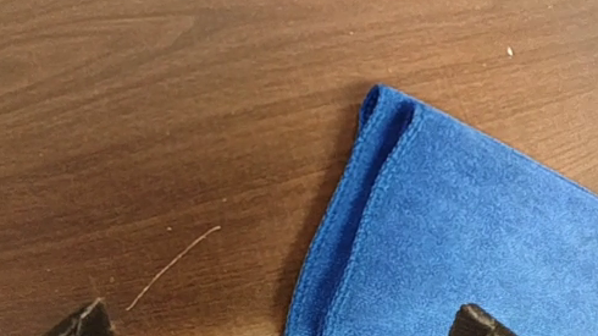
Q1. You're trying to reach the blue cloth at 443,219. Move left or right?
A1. With the gripper as reference, the blue cloth at 443,219 sits to the right.

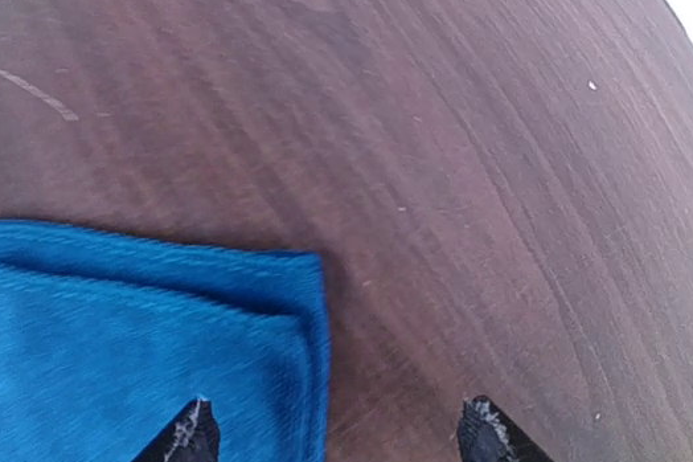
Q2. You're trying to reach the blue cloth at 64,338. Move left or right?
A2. With the gripper as reference, the blue cloth at 64,338 sits to the left.

